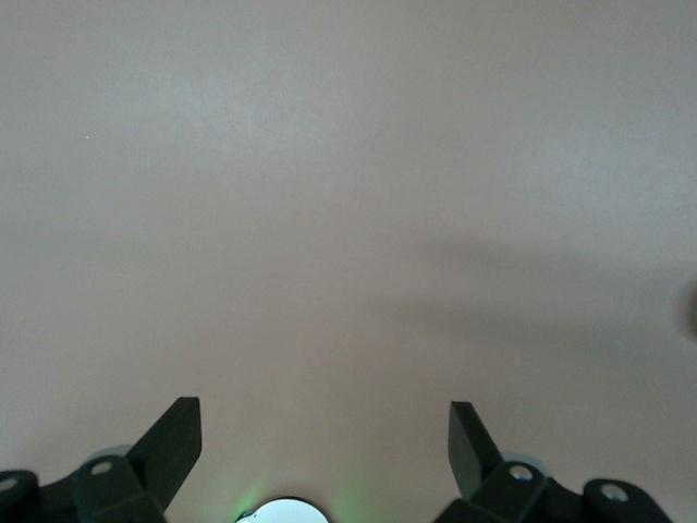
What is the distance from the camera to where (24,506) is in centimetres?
9.6

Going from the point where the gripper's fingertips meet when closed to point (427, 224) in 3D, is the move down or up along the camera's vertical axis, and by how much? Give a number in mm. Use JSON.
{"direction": "up", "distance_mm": 122}

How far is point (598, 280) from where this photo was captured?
61.8cm

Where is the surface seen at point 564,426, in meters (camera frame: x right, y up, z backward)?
(0.337, -0.254, -0.664)

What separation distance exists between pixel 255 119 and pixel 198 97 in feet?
0.276

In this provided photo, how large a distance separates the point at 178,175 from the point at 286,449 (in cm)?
46.1

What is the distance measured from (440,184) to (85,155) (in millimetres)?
513

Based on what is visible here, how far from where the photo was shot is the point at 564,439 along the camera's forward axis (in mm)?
668

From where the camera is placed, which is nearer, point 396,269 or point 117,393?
point 396,269

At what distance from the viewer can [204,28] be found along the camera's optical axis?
22.35 inches

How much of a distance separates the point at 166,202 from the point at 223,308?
7.03 inches

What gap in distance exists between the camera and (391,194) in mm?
603

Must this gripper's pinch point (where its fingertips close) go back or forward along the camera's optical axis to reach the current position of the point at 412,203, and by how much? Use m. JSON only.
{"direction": "forward", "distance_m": 0.441}

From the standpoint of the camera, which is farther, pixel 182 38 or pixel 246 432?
pixel 246 432

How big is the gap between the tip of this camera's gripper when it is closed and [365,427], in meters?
0.548

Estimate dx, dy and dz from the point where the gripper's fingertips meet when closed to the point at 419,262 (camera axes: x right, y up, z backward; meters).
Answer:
(0.110, 0.068, -0.456)

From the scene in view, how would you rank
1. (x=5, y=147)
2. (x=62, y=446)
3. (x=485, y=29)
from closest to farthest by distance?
1. (x=485, y=29)
2. (x=5, y=147)
3. (x=62, y=446)

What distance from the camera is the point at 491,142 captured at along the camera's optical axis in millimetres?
586

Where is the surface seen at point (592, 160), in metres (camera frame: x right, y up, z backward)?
(0.338, 0.148, -0.587)

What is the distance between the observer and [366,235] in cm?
61.6

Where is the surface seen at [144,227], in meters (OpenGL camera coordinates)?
(-0.308, 0.058, -0.623)

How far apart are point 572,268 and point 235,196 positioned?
0.502 m

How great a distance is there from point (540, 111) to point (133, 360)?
2.331 ft

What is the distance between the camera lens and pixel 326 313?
64.0 centimetres

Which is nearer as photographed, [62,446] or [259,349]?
[259,349]

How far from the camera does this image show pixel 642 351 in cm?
63.7

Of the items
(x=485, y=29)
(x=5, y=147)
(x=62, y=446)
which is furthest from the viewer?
(x=62, y=446)
